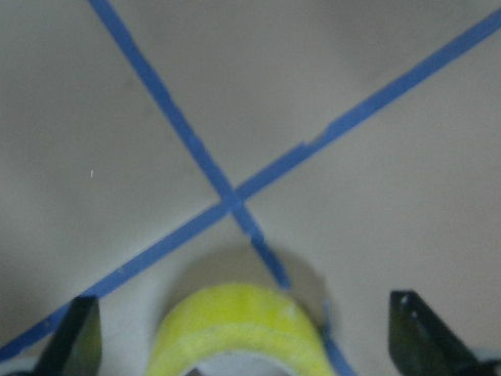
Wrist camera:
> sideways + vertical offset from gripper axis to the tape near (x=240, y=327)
right 0.2 inches, down 2.1 inches
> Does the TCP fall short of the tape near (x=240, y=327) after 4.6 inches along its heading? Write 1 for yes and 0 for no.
0
